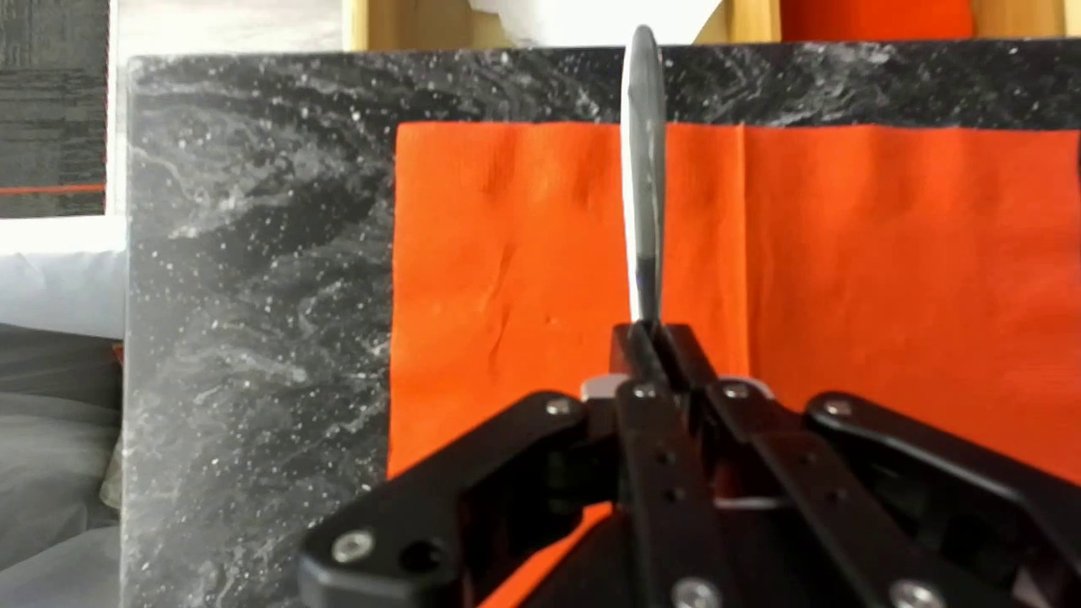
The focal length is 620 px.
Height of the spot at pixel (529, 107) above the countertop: 0 millimeters
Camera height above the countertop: 216 millimeters
